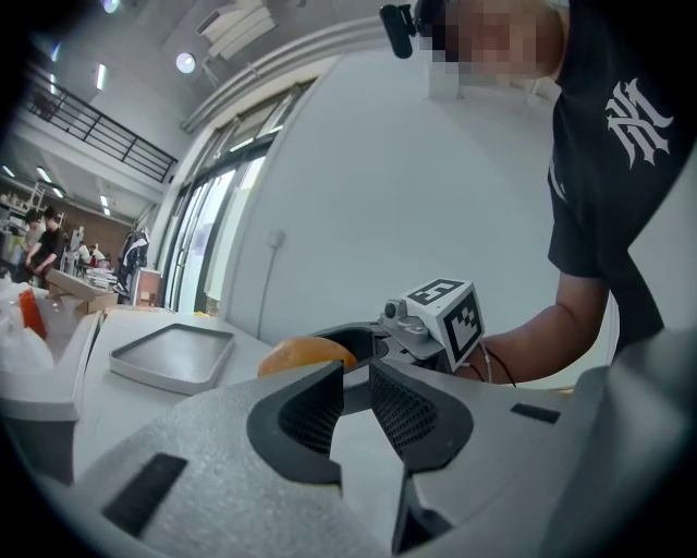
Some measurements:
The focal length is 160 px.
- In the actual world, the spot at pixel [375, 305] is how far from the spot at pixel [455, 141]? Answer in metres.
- approximately 1.003 m
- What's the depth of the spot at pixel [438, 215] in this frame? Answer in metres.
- approximately 0.638 m
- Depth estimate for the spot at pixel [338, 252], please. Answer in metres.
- approximately 0.733 m
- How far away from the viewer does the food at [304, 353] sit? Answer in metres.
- approximately 0.130 m
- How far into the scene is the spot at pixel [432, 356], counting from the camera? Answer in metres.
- approximately 0.126 m
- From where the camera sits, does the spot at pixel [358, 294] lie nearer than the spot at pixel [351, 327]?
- no
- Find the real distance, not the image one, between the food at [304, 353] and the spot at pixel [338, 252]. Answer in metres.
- approximately 0.631 m
